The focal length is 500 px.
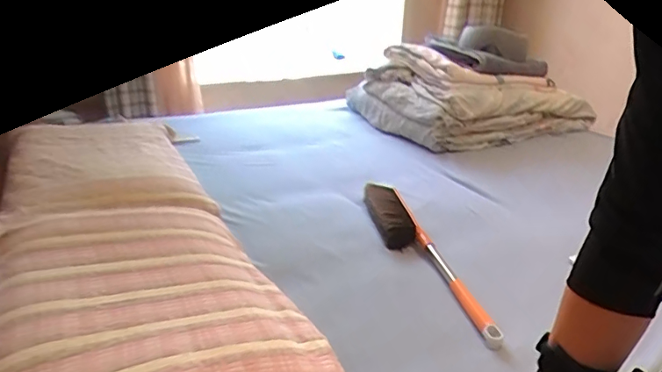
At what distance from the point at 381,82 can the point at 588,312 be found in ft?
4.788

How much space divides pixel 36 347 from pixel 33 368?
3.4cm

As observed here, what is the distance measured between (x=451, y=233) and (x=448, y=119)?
41.8 centimetres

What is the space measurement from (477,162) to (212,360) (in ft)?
4.031

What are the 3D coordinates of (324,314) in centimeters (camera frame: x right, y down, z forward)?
(-1.2, 23.8, 93.4)

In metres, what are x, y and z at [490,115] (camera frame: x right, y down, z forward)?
(0.529, -0.235, 1.674)

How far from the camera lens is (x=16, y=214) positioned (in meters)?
1.001

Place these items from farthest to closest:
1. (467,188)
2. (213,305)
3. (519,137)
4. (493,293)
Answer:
(519,137) > (467,188) > (493,293) > (213,305)

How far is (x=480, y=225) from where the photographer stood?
1470 mm

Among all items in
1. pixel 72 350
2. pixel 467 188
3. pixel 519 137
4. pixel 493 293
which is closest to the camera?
pixel 72 350

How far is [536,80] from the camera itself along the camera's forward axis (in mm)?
1894

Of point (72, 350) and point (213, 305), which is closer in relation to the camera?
point (72, 350)

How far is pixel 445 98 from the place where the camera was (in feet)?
5.526

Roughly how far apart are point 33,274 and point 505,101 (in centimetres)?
150.4

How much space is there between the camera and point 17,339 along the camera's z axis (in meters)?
0.654

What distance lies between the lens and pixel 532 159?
173.1 cm

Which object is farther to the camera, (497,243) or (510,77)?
(510,77)

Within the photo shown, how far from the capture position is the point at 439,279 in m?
1.051

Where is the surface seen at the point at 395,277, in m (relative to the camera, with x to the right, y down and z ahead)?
(0.137, 0.195, 1.070)

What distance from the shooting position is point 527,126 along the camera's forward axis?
1.777 meters

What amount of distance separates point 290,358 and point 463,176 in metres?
1.054

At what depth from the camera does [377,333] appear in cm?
89.2
